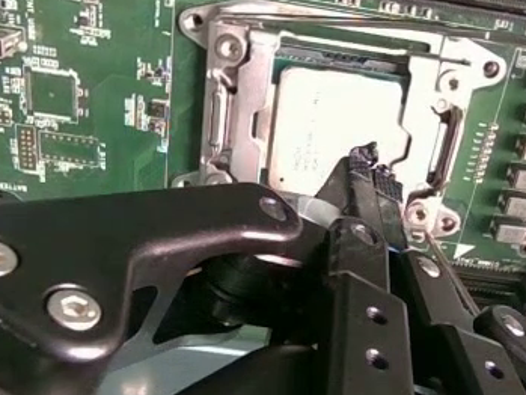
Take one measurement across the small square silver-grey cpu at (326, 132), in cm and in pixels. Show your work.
Physical size ≈ 4.3 cm
Opposite edges: (274, 127), (406, 142)
Apparent size = √((406 - 274)² + (142 - 127)²) = 133 px
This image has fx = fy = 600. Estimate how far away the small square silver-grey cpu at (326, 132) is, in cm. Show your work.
Depth = focal length · physical size / apparent size = 600 · 4.3 / 133 = 19.4 cm
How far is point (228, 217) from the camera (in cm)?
10.4
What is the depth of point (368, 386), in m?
0.079
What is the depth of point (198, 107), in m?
0.197
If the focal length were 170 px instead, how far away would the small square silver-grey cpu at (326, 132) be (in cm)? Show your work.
Depth = focal length · physical size / apparent size = 170 · 4.3 / 133 = 5.5 cm
